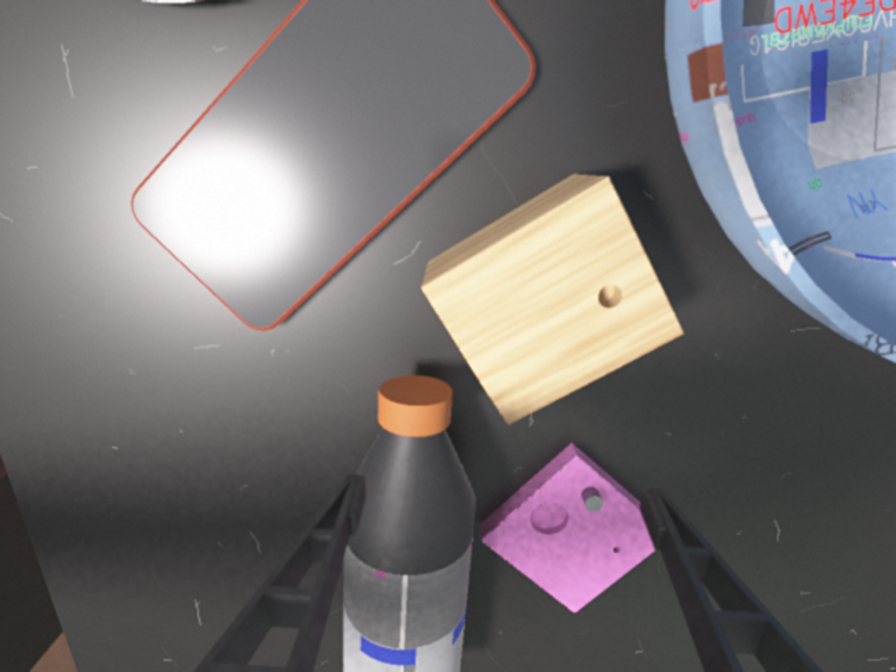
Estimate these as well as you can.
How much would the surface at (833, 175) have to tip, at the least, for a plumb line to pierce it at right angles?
33 deg.
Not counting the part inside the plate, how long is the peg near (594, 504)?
0.8 centimetres.
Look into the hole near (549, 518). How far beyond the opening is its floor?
0.5 centimetres.
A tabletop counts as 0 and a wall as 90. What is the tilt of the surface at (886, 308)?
61 deg.
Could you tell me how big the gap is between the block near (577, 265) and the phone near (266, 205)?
2.4 centimetres.
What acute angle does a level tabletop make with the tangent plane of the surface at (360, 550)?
40 deg.
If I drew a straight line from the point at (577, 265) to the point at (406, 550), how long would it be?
12.6 centimetres.
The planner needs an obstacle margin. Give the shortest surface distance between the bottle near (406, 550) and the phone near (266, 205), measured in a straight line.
4.9 centimetres.
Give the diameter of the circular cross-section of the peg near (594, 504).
0.9 centimetres.
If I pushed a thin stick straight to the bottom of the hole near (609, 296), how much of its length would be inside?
0.9 centimetres.
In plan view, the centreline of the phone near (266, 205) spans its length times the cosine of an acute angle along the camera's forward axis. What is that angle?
46 deg.
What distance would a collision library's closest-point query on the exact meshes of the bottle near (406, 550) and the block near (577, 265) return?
1.6 centimetres.
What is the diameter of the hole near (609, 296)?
0.8 centimetres.
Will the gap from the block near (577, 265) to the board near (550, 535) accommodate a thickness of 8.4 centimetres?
Nope.
